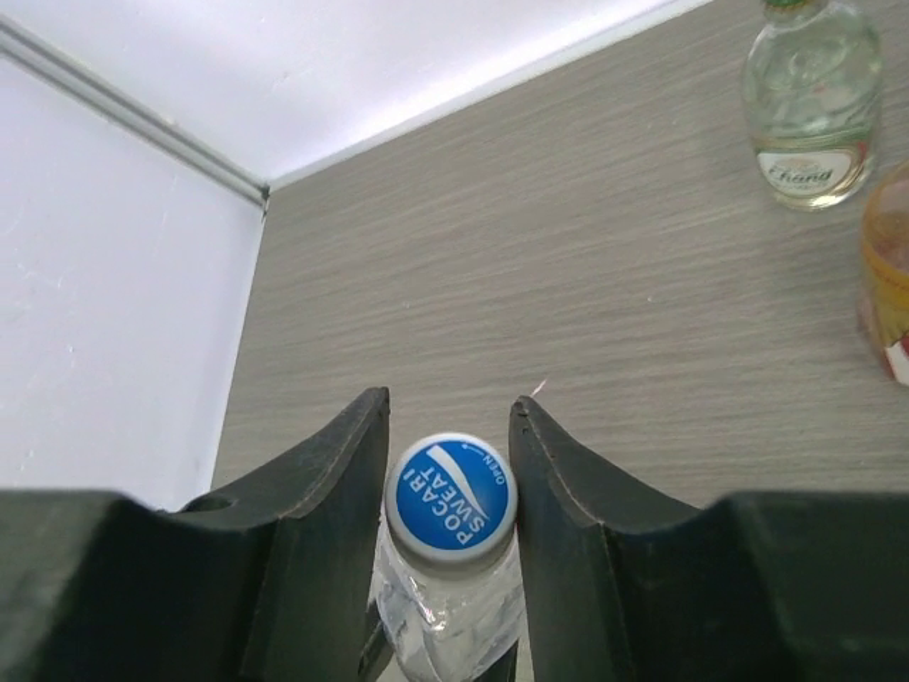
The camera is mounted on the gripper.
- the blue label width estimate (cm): 2.4
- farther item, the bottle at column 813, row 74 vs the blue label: bottle
